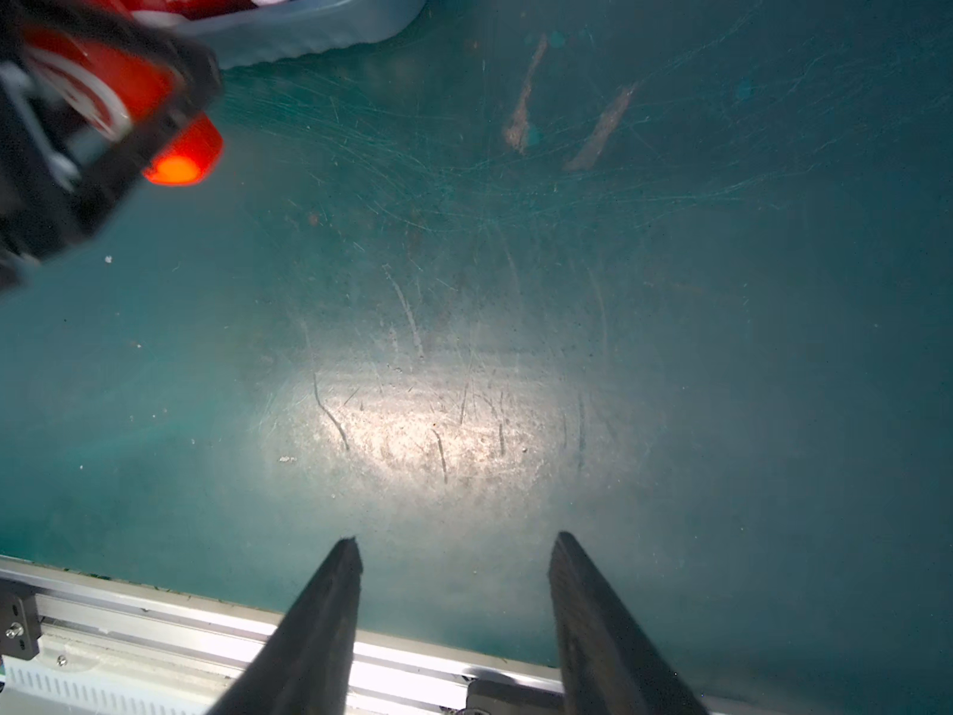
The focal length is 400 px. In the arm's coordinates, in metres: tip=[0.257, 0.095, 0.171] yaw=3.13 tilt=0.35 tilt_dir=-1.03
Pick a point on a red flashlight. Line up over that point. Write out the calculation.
Red flashlight: at (182, 158)
Going straight down, the gripper lands at: (500, 384)
Error right in the image ≈ -0.120 m
Error up in the image ≈ 0.106 m
Image right, in the arm's axes = (cos(yaw), sin(yaw)) = (cos(3.13), sin(3.13)) = (-1.000, 0.012)
Image up, in the arm's axes = (-sin(yaw), cos(yaw)) = (-0.012, -1.000)
Move = error right * image right + error up * image up = -0.120 * (-1.000, 0.012) + 0.106 * (-0.012, -1.000) = (0.119, -0.107) m
Goal = tip + move = (0.257, 0.095) + (0.119, -0.107) = (0.376, -0.012) m
Length of the move = sqrt(0.119^2 + (-0.107)^2) = 0.160 m
Lined up before moving (within 0.02 m)? 0.160 >= 0.02, so no
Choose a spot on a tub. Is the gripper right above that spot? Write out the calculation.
Tub: at (305, 30)
Going straight down, the gripper lands at: (500, 384)
Error right in the image ≈ -0.097 m
Error up in the image ≈ 0.174 m
Image right, in the arm's axes = (cos(yaw), sin(yaw)) = (cos(3.13), sin(3.13)) = (-1.000, 0.012)
Image up, in the arm's axes = (-sin(yaw), cos(yaw)) = (-0.012, -1.000)
Move = error right * image right + error up * image up = -0.097 * (-1.000, 0.012) + 0.174 * (-0.012, -1.000) = (0.095, -0.175) m
Goal = tip + move = (0.257, 0.095) + (0.095, -0.175) = (0.352, -0.080) m
Length of the move = sqrt(0.095^2 + (-0.175)^2) = 0.199 m
Lined up (within 0.02 m)? 0.199 >= 0.02, so no
